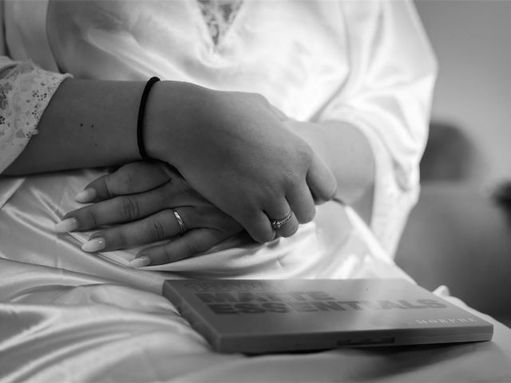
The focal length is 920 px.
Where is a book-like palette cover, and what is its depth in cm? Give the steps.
Position in the image: (319, 313)
Opposite edges: (166, 296), (492, 325)
Size in pixels = sqrt((492 - 166)**2 + (325 - 296)**2) = 327 px
Actual size ~ 21.7 cm
Depth = focal length * actual size / size in pixels = 920 * 21.7 / 327 = 61.1 cm
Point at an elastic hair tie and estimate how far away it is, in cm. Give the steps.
Position in the image: (141, 118)
Opposite edges: (142, 159), (149, 78)
Size in pixels = sqrt((149 - 142)**2 + (159 - 78)**2) = 81 px
Actual size ~ 5.7 cm
Depth = focal length * actual size / size in pixels = 920 * 5.7 / 81 = 64.7 cm
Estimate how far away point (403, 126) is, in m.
0.858
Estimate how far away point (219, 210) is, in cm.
67.3
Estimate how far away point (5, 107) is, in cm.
64.7
